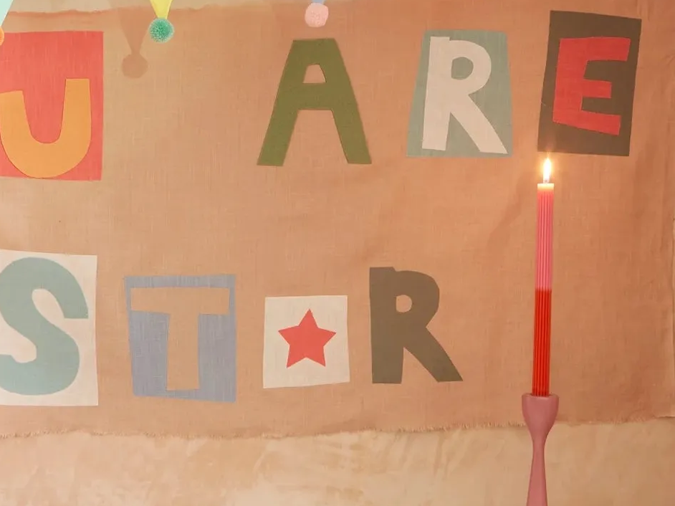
| the red striped taper candle at pixel (543,283) span | 0.27 meters |
| the red striped taper candle at pixel (543,283) camera distance | 2.02 meters |
